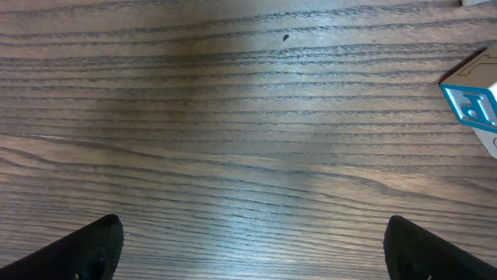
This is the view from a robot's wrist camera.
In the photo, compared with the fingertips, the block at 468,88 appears higher.
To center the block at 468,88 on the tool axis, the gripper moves 10.6 cm to the right and 4.2 cm up.
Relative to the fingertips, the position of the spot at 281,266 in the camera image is lower.
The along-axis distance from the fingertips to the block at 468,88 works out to 4.8 cm.
